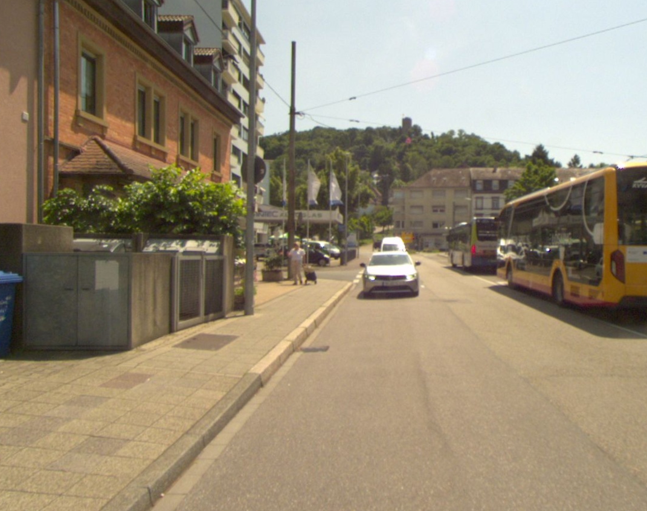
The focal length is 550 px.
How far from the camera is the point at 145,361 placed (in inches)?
293

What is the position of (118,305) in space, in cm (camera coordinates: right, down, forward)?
(-255, 64, 733)

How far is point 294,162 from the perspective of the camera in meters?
23.6

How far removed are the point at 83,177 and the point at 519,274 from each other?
1315cm

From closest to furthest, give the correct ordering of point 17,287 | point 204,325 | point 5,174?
1. point 17,287
2. point 204,325
3. point 5,174

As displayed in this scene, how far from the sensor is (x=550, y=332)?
10381mm

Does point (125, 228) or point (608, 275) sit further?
point (125, 228)

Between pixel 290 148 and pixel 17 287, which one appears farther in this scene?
pixel 290 148

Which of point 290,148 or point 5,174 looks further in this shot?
point 290,148

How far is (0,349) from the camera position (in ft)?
23.4

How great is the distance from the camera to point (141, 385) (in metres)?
6.30

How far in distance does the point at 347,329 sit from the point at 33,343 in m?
5.94

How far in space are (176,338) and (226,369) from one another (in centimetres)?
225

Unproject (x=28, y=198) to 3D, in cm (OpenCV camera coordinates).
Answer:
(-604, -119, 1220)

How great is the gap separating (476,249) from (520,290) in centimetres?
1073

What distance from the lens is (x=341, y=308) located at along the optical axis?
605 inches

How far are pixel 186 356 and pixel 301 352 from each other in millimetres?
2144

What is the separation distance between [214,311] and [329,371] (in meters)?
3.95

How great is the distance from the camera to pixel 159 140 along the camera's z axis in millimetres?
18983

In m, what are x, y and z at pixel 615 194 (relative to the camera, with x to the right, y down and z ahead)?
(5.71, -1.17, 10.13)

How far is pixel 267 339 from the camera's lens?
31.2 ft

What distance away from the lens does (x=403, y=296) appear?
18.5m

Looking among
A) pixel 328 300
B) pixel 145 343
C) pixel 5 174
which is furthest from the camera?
pixel 328 300
